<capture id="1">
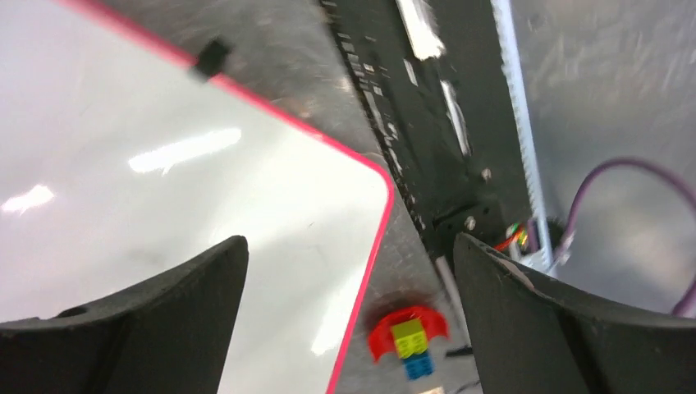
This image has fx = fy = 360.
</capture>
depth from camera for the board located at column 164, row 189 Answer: About 214 millimeters
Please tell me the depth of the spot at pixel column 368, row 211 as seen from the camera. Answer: About 277 millimeters
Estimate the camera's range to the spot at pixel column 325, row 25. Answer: About 260 millimeters
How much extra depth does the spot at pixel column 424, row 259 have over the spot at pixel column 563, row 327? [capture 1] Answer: About 323 millimeters
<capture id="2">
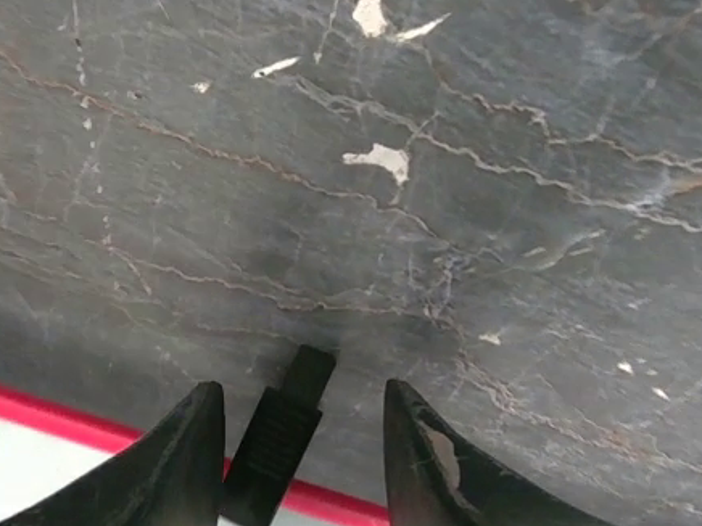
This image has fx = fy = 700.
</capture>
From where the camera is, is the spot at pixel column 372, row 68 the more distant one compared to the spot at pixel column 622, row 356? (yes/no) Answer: No
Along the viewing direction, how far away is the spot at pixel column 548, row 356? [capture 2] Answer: About 139 millimeters
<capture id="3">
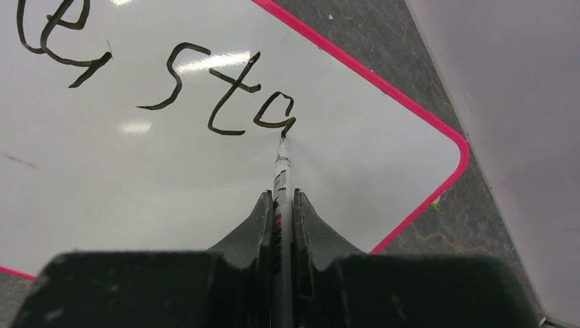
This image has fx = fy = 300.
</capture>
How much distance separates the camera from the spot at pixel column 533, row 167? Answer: About 459 millimeters
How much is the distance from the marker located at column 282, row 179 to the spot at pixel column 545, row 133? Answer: About 472 millimeters
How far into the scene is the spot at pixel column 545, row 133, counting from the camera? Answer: About 425 millimeters
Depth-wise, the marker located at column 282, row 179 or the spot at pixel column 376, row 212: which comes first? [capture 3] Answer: The marker located at column 282, row 179
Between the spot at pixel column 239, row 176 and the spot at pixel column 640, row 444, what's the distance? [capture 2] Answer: About 105 millimeters
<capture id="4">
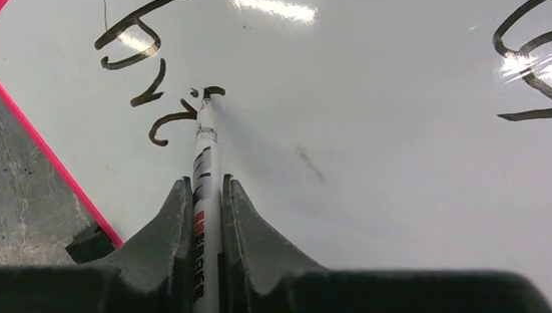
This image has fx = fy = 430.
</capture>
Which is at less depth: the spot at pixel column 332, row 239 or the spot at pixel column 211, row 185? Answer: The spot at pixel column 211, row 185
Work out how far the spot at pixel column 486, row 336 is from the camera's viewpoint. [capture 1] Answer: About 112 millimeters
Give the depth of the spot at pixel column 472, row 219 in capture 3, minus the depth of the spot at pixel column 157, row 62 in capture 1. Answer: 267 millimeters
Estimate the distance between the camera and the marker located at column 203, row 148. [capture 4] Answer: About 157 millimeters
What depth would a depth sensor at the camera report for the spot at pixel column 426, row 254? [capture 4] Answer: About 197 millimeters
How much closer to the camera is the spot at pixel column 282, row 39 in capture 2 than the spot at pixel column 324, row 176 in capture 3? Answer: 105 millimeters
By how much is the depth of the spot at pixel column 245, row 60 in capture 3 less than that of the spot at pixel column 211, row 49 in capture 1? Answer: 69 millimeters
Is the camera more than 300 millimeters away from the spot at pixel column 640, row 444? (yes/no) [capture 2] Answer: No
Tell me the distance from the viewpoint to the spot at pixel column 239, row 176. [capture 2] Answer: About 122 millimeters
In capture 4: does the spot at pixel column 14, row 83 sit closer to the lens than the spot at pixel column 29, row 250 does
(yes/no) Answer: Yes
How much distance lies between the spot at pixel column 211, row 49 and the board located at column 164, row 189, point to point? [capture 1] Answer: About 99 millimeters
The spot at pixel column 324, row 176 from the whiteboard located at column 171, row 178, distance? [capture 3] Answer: About 107 millimeters
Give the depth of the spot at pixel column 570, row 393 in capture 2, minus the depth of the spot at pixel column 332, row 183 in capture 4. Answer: -48 millimeters
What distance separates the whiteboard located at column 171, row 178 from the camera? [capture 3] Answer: About 207 millimeters
